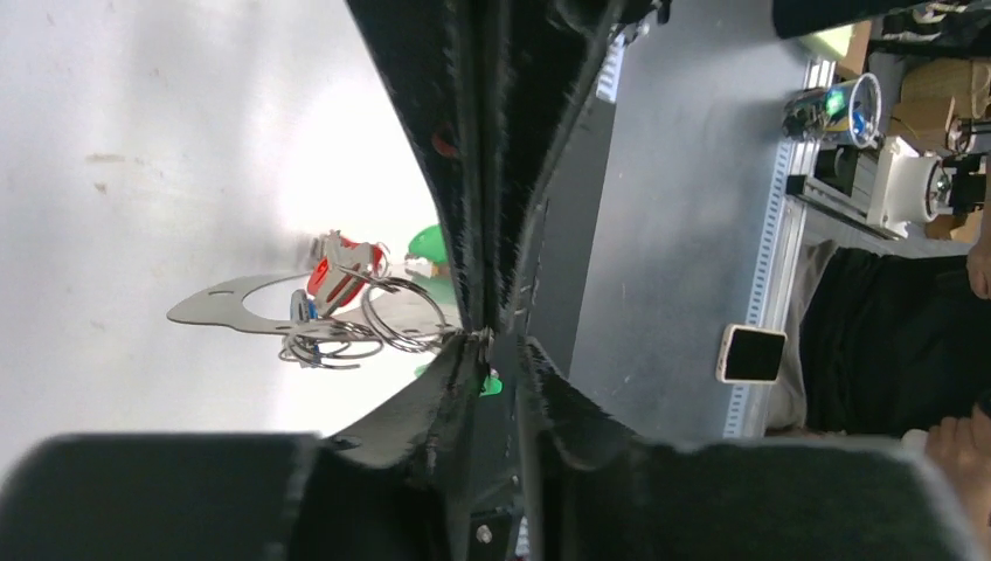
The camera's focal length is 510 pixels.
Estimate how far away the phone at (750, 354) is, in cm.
71.9
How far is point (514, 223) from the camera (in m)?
0.102
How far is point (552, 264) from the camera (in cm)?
48.3
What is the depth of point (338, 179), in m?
0.355
